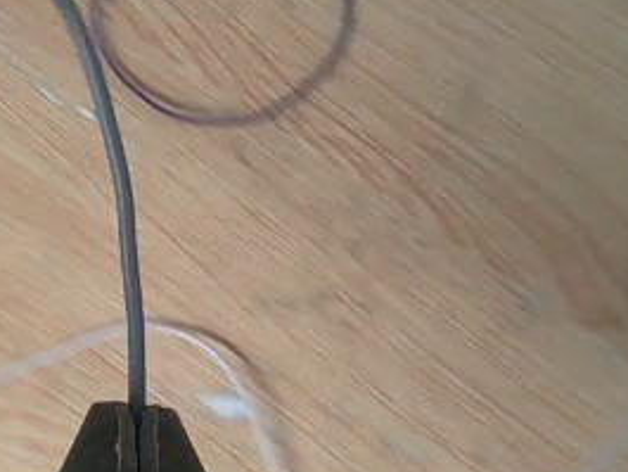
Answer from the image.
Q1. From the camera, how far is the point at [539, 124]?
A1. 29.4 centimetres.

Q2. How far is the point at [136, 1] from me, looking through this camera?
A2. 30.5 centimetres.

Q3. From the viewpoint of this shot, is the point at [77, 240] under 40 centimetres away? Write 1 for yes and 0 for no.
A3. 1

Q4. Estimate how far from the lens the point at [489, 264] is.
A4. 28.8 centimetres.

Q5. how far away is the point at [520, 281] from the camera in this shot
A5. 28.7 centimetres.

